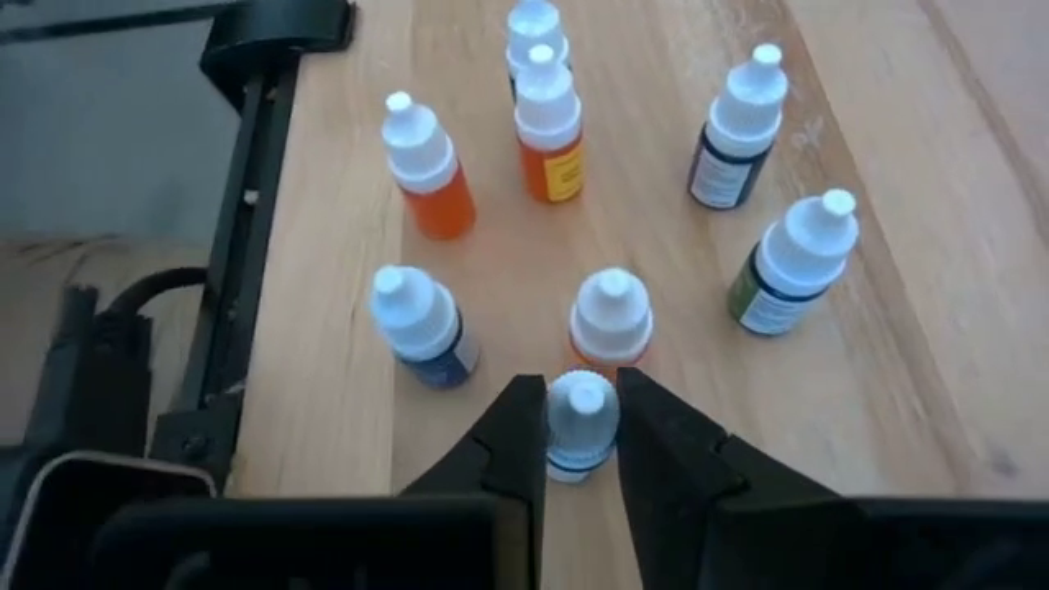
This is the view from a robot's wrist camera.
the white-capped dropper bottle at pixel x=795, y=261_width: 17 mm
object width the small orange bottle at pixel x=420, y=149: 17 mm
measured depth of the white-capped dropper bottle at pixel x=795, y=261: 112 mm
